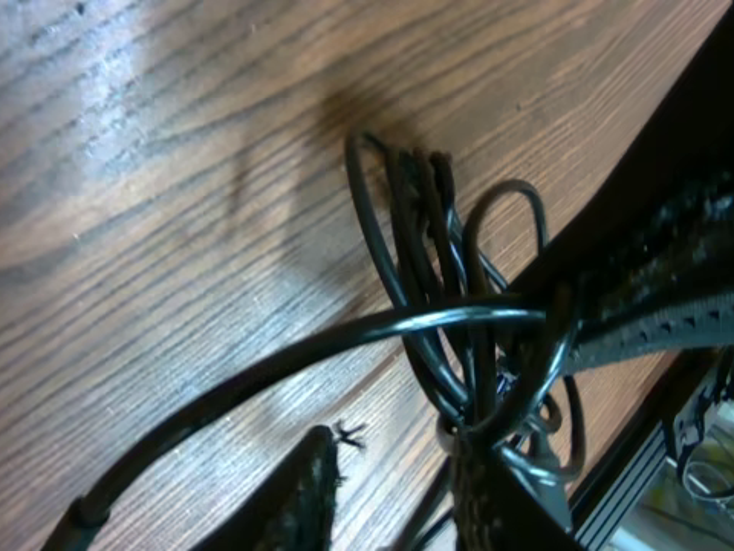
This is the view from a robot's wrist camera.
The surface at <309, 462> and the surface at <539, 262> are 6 cm apart.
The range from the camera to the surface at <25, 63> is 13 cm.
Comparing how far the surface at <609, 257> and the surface at <48, 169> are from the camera, the nearer is the surface at <609, 257>.
Relative to the camera, the surface at <502, 316> sits at a depth of 10 cm.
